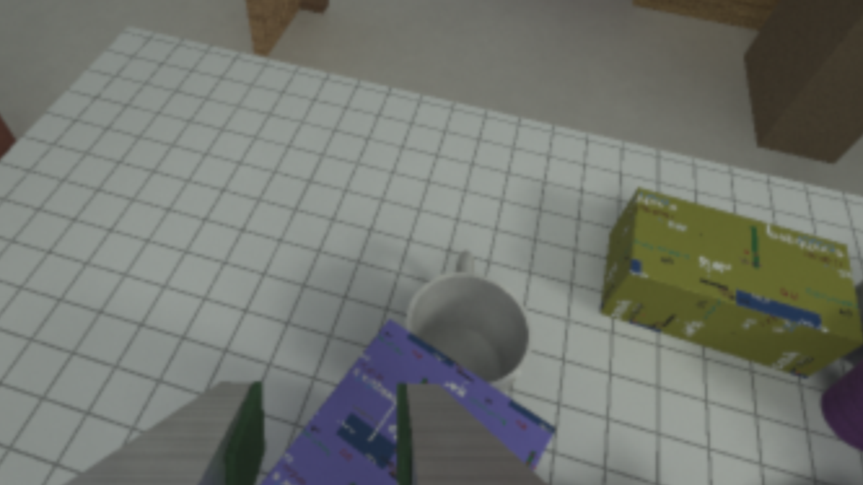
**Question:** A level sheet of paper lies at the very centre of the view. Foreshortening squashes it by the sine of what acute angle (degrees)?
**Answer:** 55°

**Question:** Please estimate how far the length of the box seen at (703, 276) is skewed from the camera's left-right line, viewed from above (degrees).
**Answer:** 16°

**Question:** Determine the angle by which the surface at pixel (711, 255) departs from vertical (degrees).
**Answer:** 90°

